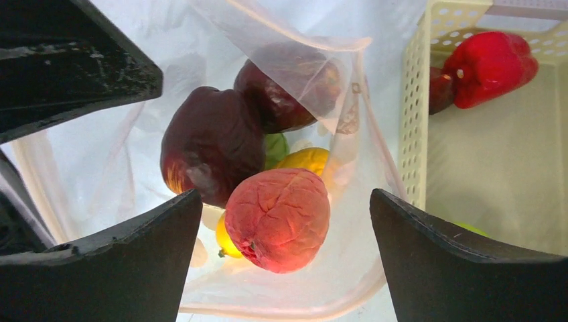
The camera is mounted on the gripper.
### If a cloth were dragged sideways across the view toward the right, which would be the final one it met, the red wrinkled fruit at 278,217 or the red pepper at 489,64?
The red pepper

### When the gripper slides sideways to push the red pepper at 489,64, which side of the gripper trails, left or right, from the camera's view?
Left

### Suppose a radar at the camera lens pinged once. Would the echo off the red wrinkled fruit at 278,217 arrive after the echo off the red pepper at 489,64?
No

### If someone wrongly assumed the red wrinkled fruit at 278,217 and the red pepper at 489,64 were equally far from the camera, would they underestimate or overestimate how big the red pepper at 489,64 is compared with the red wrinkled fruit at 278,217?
Underestimate

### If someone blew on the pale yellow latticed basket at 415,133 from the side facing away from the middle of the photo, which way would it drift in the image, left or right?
Left

